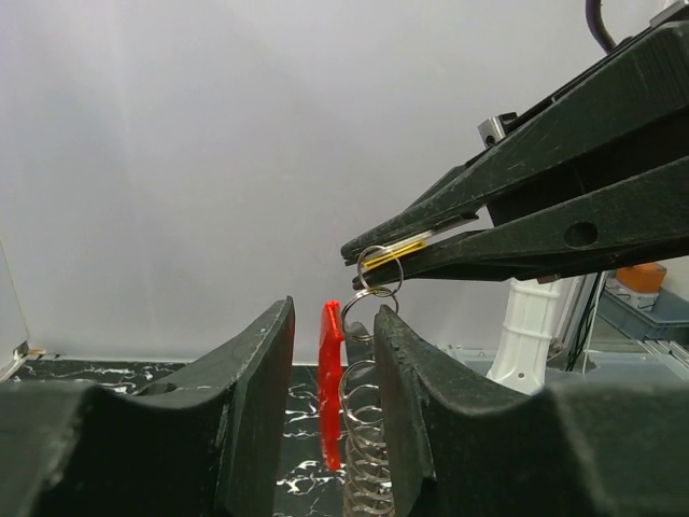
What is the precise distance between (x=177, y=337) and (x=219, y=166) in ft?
1.137

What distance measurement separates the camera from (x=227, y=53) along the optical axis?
58.5cm

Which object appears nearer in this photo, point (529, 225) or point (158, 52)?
point (529, 225)

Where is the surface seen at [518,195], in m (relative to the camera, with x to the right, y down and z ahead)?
(0.069, -0.025, 0.159)

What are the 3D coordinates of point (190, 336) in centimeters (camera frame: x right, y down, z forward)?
(-27.8, 14.2, 79.8)

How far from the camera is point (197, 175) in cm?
66.2

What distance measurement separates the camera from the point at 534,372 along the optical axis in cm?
48.8

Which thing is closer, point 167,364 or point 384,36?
point 384,36

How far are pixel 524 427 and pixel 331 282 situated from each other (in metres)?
0.717

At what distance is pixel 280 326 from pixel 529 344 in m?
0.445

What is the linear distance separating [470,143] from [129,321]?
67.4cm

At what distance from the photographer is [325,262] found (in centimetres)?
73.2

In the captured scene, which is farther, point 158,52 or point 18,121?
point 18,121

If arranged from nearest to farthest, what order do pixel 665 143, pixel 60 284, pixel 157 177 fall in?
pixel 665 143
pixel 157 177
pixel 60 284

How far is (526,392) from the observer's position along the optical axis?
0.493 metres

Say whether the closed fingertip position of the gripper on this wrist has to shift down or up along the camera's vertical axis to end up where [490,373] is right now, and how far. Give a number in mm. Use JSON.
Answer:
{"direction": "down", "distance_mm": 121}

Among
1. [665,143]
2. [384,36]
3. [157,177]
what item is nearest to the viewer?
[665,143]

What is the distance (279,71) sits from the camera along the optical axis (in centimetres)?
59.7

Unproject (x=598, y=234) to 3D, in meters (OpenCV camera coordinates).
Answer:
(0.081, -0.008, 0.130)

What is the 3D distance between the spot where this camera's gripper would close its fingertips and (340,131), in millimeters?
531

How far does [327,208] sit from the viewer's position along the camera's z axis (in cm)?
68.9

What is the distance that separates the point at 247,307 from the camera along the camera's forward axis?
0.771 m

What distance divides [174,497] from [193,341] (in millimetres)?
804

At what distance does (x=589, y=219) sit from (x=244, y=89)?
0.571 metres

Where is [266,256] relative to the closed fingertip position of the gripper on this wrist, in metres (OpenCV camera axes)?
(-0.119, -0.027, 0.577)

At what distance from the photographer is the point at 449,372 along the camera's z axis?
0.085m

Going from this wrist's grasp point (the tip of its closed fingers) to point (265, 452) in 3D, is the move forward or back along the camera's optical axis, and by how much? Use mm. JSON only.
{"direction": "back", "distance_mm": 59}
